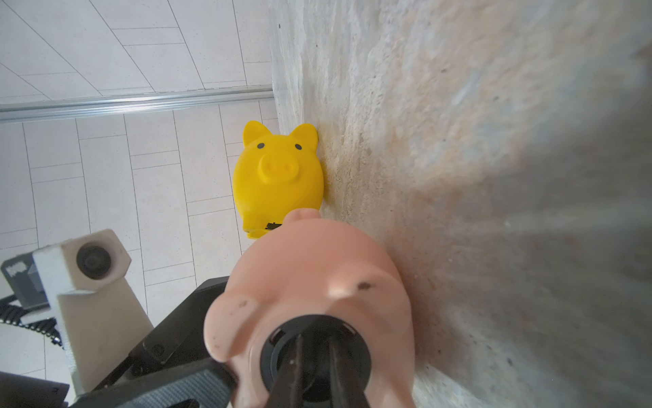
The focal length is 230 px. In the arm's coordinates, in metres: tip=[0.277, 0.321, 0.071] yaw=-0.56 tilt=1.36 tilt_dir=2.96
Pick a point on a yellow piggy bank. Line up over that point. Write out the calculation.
Yellow piggy bank: pixel (277, 173)
Going straight down, the gripper lands at: (358, 336)
Error right in the picture ≈ -0.153 m
Error up in the picture ≈ -0.032 m, after correcting for the viewing angle (in raw pixels, the point is above the landing spot)
Picture right, in the arm's axes = (cos(yaw), sin(yaw)) = (cos(-0.56), sin(-0.56)) = (0.847, -0.531)
Picture up, in the arm's axes = (-sin(yaw), cos(yaw)) = (0.531, 0.847)
Move = error right × picture right + error up × picture up = -0.153 × (0.847, -0.531) + (-0.032) × (0.531, 0.847) = (-0.147, 0.054) m
Goal = tip + move = (0.277, 0.321) + (-0.147, 0.054) = (0.130, 0.375) m
Distance to move = √((-0.147)² + 0.054²) = 0.157 m
Lined up to begin with (within 0.02 m)? 0.157 ≥ 0.02, so no
